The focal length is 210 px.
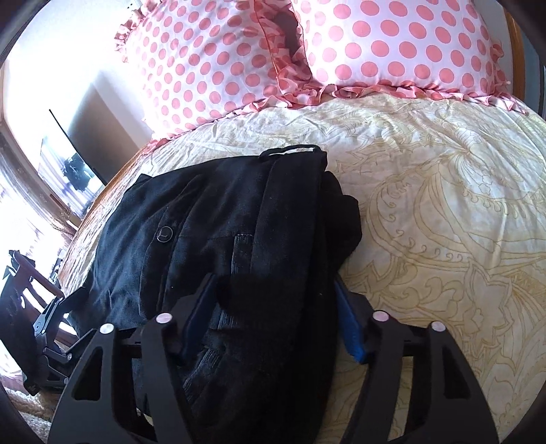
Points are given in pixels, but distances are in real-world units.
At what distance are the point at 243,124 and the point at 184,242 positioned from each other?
259mm

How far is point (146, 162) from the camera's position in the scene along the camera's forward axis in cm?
43.7

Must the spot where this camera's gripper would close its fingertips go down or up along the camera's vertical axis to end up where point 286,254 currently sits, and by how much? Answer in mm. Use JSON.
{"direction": "up", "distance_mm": 21}

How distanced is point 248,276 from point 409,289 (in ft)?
0.285

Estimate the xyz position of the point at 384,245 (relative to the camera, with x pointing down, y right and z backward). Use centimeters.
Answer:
(1.3, 6.7, -11.4)

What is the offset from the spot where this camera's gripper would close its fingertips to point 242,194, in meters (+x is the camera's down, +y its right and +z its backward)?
(-0.055, -0.021, -0.007)

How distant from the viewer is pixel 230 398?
68 mm

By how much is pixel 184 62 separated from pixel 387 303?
49.3cm

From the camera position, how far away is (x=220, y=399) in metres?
0.069

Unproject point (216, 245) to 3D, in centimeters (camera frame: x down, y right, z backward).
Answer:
(1.3, -3.4, -12.2)

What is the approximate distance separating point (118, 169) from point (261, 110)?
812 millimetres

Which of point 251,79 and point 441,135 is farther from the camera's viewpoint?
point 251,79

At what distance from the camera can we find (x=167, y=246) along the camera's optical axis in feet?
0.440

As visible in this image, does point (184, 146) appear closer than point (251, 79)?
No

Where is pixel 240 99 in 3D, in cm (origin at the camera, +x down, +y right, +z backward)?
(-22.9, -6.1, -34.1)

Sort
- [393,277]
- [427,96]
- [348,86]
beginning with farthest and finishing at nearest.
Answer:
[348,86]
[427,96]
[393,277]

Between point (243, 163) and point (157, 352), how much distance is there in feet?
0.461

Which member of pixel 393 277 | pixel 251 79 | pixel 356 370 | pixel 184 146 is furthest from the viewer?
pixel 184 146

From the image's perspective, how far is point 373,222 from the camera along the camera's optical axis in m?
0.127

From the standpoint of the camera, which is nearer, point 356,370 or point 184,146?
point 356,370

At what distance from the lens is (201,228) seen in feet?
0.436

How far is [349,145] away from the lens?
189 mm

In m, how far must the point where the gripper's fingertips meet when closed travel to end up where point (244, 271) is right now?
0.031

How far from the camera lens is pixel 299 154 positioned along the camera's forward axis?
144 millimetres

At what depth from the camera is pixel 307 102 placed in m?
0.278

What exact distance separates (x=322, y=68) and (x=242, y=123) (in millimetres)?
166

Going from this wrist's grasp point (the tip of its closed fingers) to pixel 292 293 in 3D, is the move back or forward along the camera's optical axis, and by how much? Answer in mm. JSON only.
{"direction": "back", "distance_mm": 38}
